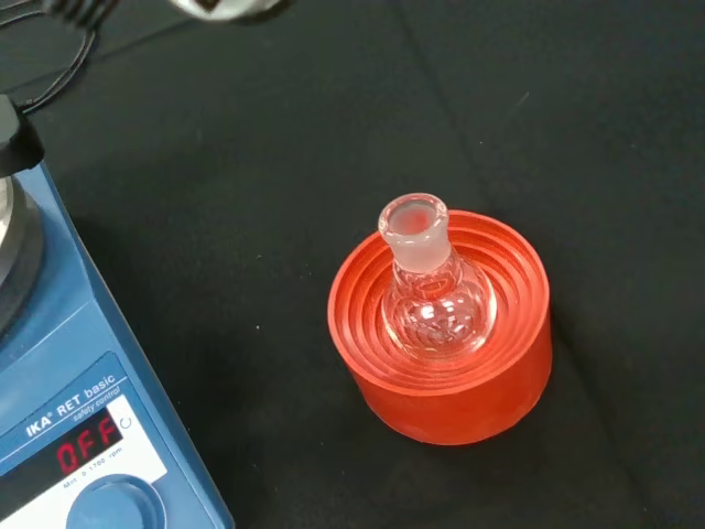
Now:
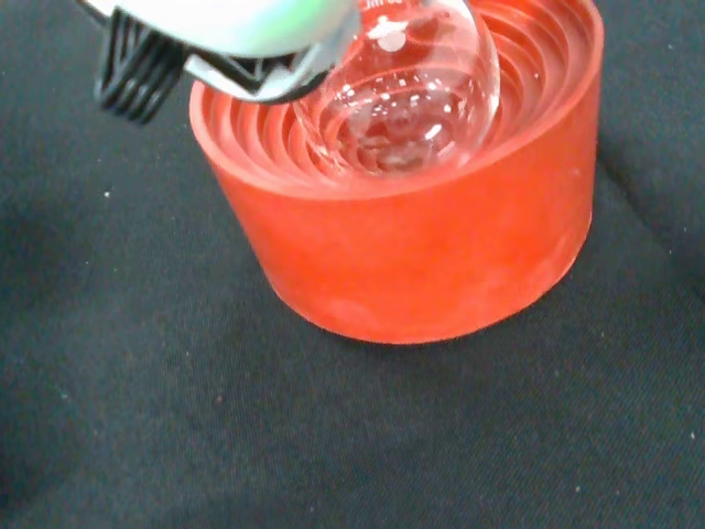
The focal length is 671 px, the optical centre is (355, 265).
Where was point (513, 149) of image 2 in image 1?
[499, 371]
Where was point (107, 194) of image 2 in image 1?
[257, 327]
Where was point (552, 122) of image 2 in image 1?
[519, 355]
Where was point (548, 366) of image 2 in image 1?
[521, 462]
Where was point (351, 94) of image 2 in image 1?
[415, 316]
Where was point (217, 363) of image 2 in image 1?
[339, 450]
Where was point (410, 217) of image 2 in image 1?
[448, 401]
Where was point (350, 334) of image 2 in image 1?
[414, 439]
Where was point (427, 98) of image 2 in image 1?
[456, 320]
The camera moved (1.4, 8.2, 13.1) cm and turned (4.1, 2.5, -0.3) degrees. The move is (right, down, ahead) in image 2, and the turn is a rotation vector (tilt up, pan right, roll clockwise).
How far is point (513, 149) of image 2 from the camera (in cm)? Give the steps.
In image 1: (499, 371)
Lens distortion: small
Corrected for the turn = (499, 371) rotated by (-4.1, -2.5, 0.3) degrees = (470, 420)
Shift in y = 420 - 149 = 271 px
Pixels from centre = 420 - 265 = 155 px
Depth = (focal length × move down - pixels from centre × move ahead) / shift = (671 × 8.2 - 155 × 13.1) / 271 = (5502.2 - 2030.5) / 271 = 3471.7 / 271 = 12.8 cm
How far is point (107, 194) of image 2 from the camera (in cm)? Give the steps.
In image 1: (257, 327)
Lens distortion: small
Corrected for the turn = (257, 327) rotated by (-4.1, -2.5, 0.3) degrees = (225, 376)
Shift in y = 376 - 194 = 182 px
Pixels from centre = 376 - 265 = 111 px
Depth = (focal length × move down - pixels from centre × move ahead) / shift = (671 × 8.2 - 111 × 13.1) / 182 = (5502.2 - 1454.1) / 182 = 4048.1 / 182 = 22.2 cm
